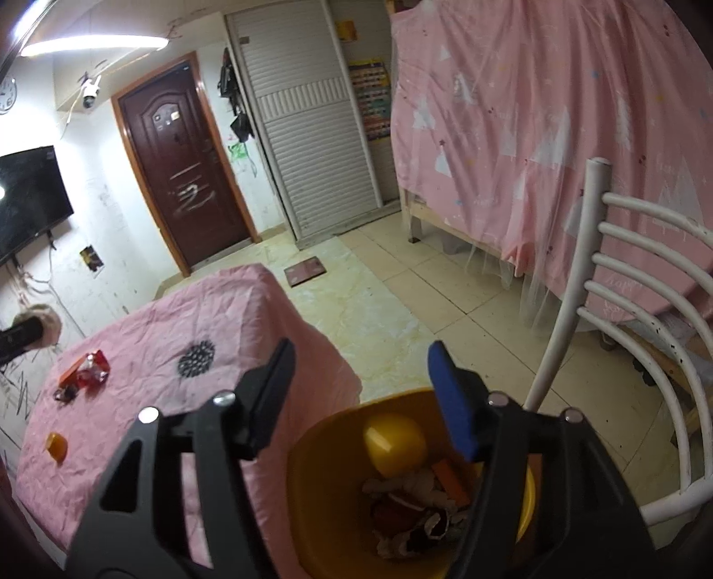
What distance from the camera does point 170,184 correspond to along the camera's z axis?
6.632ft

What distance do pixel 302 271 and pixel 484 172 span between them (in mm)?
1327

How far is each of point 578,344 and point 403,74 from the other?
1.61 m

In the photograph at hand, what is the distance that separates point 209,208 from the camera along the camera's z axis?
7.544 feet

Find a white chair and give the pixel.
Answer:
(624,312)

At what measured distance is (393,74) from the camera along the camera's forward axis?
4.246ft

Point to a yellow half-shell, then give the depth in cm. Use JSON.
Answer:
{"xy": [395, 441], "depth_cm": 27.6}

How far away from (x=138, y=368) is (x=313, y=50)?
2148mm

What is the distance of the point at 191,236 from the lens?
2315 mm

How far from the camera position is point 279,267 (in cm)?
200.7

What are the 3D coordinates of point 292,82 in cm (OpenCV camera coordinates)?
(-48.4, -139.8, 152.0)

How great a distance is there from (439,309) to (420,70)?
4.053ft

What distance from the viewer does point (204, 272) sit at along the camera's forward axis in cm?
233.0

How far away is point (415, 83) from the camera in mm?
1157

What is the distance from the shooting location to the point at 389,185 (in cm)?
224.4

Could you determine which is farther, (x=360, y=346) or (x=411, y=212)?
(x=411, y=212)

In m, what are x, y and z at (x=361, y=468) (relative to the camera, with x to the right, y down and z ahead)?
(0.000, 0.265, 0.323)

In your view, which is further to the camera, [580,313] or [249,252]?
[249,252]

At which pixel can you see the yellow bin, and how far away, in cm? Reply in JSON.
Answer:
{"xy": [321, 472], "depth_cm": 25.8}

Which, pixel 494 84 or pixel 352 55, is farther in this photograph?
pixel 352 55
